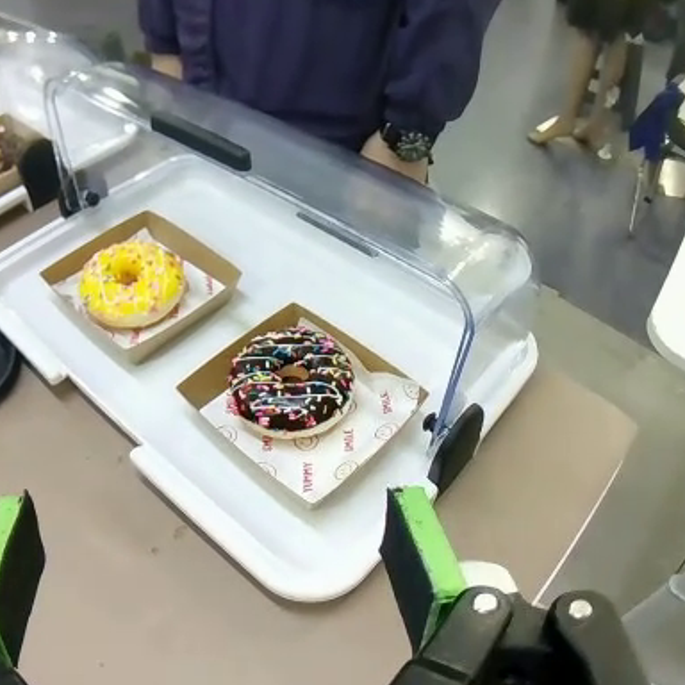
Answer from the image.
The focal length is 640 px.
Q: Looking from the camera, should the label 'the yellow-iced donut at (x=134, y=284) is on the left of the sprinkled chocolate donut at (x=293, y=377)' be rejected?
A: no
Q: If the yellow-iced donut at (x=134, y=284) gets towed away from the middle of the image, which side goes first, right or left?
A: left
